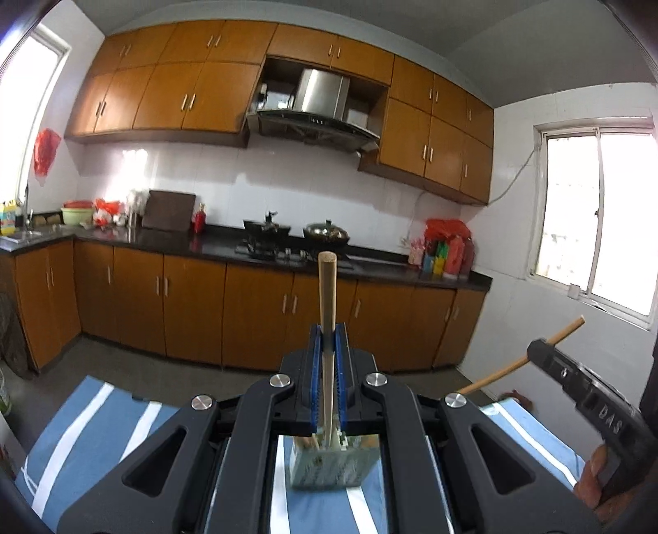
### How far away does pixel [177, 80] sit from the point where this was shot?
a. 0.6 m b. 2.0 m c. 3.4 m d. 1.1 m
d

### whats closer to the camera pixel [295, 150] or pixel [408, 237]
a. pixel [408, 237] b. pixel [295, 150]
b

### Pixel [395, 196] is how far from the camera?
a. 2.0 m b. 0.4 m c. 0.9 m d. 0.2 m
a

